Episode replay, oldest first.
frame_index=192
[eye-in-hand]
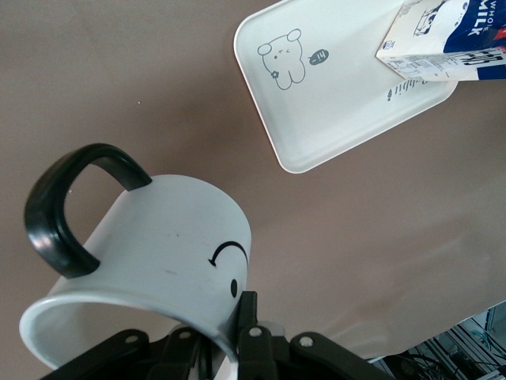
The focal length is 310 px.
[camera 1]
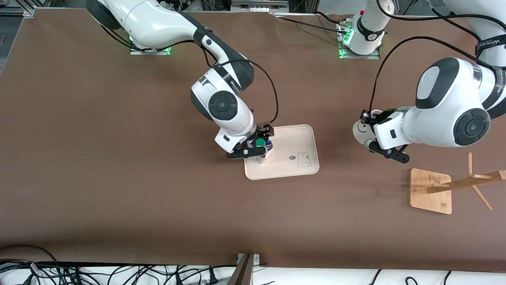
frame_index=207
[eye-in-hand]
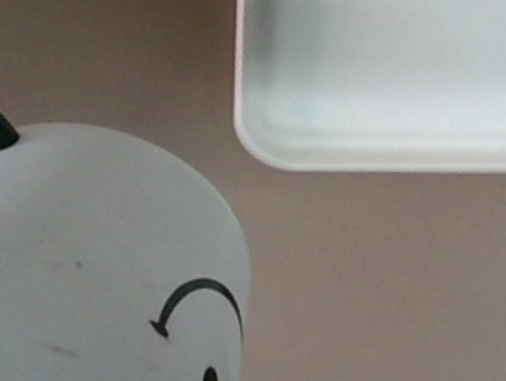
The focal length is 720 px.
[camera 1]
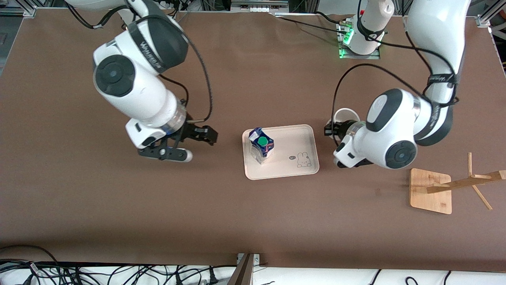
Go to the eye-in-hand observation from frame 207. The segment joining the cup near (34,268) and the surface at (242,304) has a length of 5.6 centimetres.
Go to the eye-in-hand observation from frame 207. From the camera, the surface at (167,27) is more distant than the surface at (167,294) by 18.3 centimetres.
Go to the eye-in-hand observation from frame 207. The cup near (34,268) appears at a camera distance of 13.4 centimetres.
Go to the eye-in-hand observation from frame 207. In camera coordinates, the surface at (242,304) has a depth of 17.3 centimetres.
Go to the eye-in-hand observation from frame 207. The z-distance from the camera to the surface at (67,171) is 15.8 centimetres.
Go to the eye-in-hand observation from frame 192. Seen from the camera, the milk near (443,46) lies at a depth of 31.0 centimetres.
